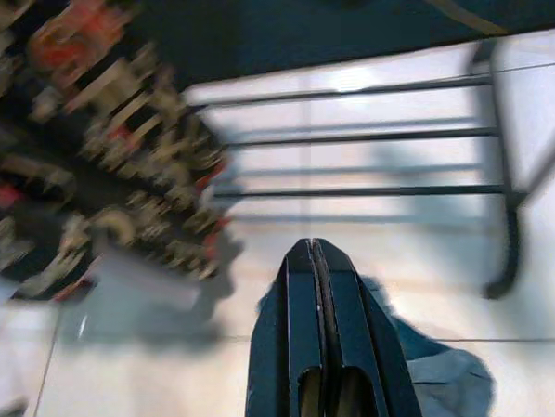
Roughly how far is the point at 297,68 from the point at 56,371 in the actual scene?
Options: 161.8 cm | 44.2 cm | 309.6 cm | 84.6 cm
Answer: 84.6 cm
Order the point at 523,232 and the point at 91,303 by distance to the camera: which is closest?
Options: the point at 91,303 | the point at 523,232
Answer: the point at 523,232
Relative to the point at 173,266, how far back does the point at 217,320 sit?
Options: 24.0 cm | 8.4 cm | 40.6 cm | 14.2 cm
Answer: 14.2 cm
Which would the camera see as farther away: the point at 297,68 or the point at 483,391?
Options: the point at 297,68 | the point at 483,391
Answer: the point at 297,68
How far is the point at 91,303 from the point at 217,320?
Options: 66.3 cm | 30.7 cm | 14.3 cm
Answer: 30.7 cm
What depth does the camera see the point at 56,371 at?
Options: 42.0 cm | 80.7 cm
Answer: 80.7 cm
